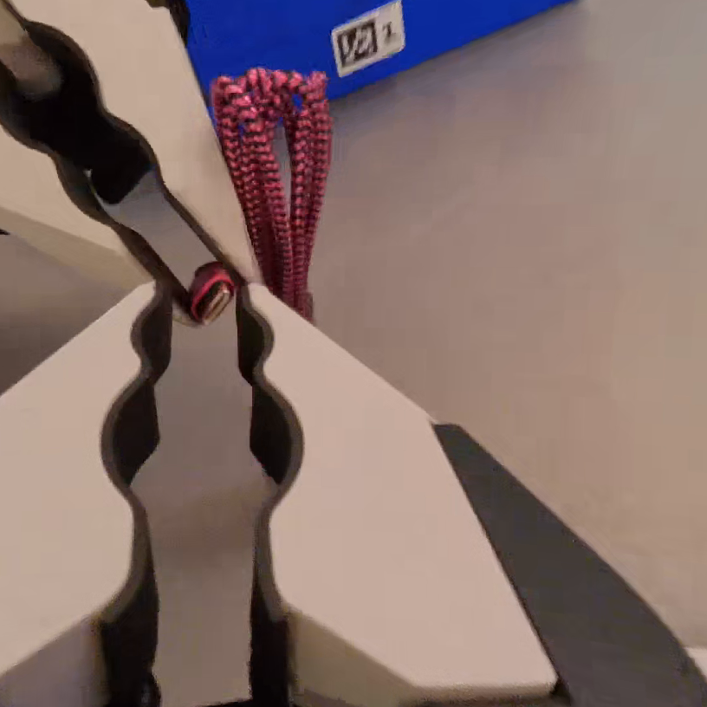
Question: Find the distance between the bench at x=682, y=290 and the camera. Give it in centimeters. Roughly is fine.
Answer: 31 centimeters.

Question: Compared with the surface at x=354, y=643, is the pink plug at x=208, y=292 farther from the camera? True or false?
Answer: True.

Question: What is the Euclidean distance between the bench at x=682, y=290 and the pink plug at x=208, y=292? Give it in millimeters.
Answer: 226 millimeters.

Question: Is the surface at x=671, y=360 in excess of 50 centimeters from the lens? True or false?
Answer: False.

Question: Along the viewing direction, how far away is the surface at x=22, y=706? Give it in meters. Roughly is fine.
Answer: 0.06 meters.

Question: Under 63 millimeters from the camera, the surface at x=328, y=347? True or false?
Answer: False.

